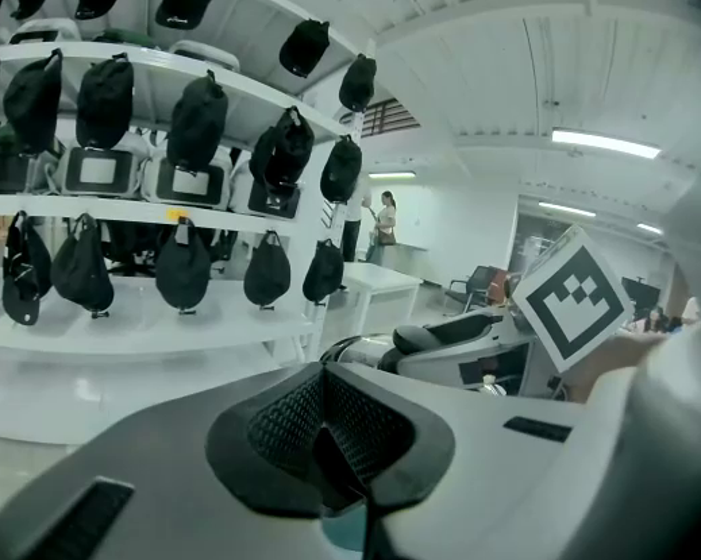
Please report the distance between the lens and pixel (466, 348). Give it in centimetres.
15.2 centimetres
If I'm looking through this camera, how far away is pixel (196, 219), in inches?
17.4 inches
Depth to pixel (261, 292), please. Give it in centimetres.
62.0 centimetres
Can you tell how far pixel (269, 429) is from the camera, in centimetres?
6.0 centimetres
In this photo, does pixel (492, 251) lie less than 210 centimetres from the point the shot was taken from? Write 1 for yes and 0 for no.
0
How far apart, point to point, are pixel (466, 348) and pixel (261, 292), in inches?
23.7 inches
